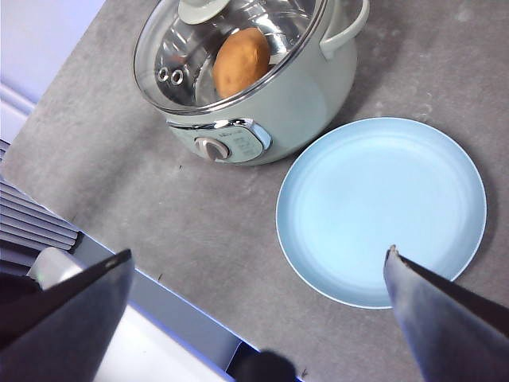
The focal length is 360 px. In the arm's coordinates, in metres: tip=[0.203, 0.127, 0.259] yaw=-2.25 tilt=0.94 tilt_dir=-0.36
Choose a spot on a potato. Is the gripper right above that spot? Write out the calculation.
Potato: at (241, 64)
Where the gripper would land: (364, 339)
Gap right in the picture ≈ -0.083 m
Gap up in the picture ≈ 0.279 m
Picture right, in the arm's axes = (cos(yaw), sin(yaw)) = (cos(-2.25), sin(-2.25)) = (-0.628, -0.778)
Picture up, in the arm's axes = (-sin(yaw), cos(yaw)) = (0.778, -0.628)
Move = gap right · picture right + gap up · picture up = -0.083 · (-0.628, -0.778) + 0.279 · (0.778, -0.628) = (0.269, -0.111) m
Goal = tip + move = (0.203, 0.127) + (0.269, -0.111) = (0.472, 0.016) m
Length of the move = √(0.269² + (-0.111)²) = 0.291 m
Lined up (within 0.02 m)? 0.291 ≥ 0.02, so no
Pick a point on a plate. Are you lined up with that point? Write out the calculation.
Plate: at (382, 182)
Where the gripper would land: (364, 339)
Gap right in the picture ≈ 0.042 m
Gap up in the picture ≈ 0.151 m
Picture right, in the arm's axes = (cos(yaw), sin(yaw)) = (cos(-2.25), sin(-2.25)) = (-0.628, -0.778)
Picture up, in the arm's axes = (-sin(yaw), cos(yaw)) = (0.778, -0.628)
Move = gap right · picture right + gap up · picture up = 0.042 · (-0.628, -0.778) + 0.151 · (0.778, -0.628) = (0.091, -0.128) m
Goal = tip + move = (0.203, 0.127) + (0.091, -0.128) = (0.294, -0.001) m
Length of the move = √(0.091² + (-0.128)²) = 0.157 m
Lined up (within 0.02 m)? 0.157 ≥ 0.02, so no
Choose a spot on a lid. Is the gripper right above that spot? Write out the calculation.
Lid: at (176, 53)
Where the gripper would land: (364, 339)
Gap right in the picture ≈ -0.177 m
Gap up in the picture ≈ 0.335 m
Picture right, in the arm's axes = (cos(yaw), sin(yaw)) = (cos(-2.25), sin(-2.25)) = (-0.628, -0.778)
Picture up, in the arm's axes = (-sin(yaw), cos(yaw)) = (0.778, -0.628)
Move = gap right · picture right + gap up · picture up = -0.177 · (-0.628, -0.778) + 0.335 · (0.778, -0.628) = (0.372, -0.073) m
Goal = tip + move = (0.203, 0.127) + (0.372, -0.073) = (0.575, 0.054) m
Length of the move = √(0.372² + (-0.073)²) = 0.379 m
Lined up (within 0.02 m)? 0.379 ≥ 0.02, so no
